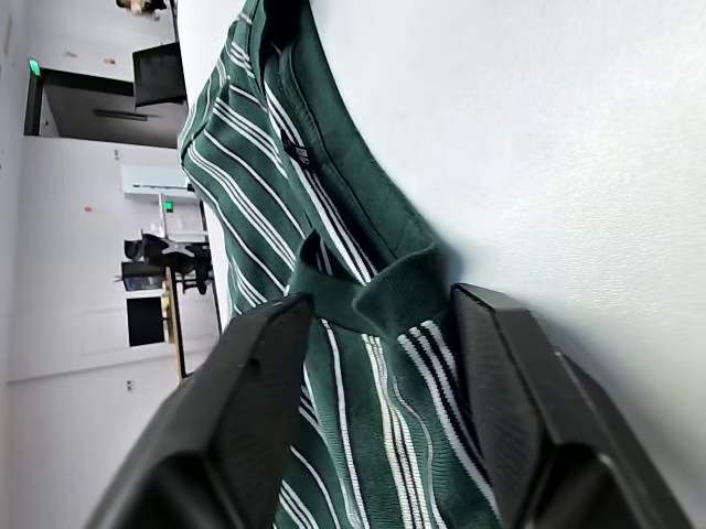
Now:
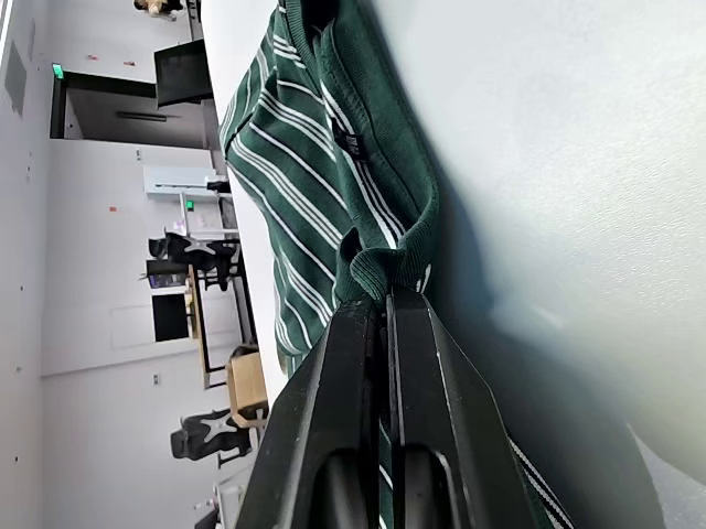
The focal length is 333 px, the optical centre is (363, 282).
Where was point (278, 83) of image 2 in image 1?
[231, 91]
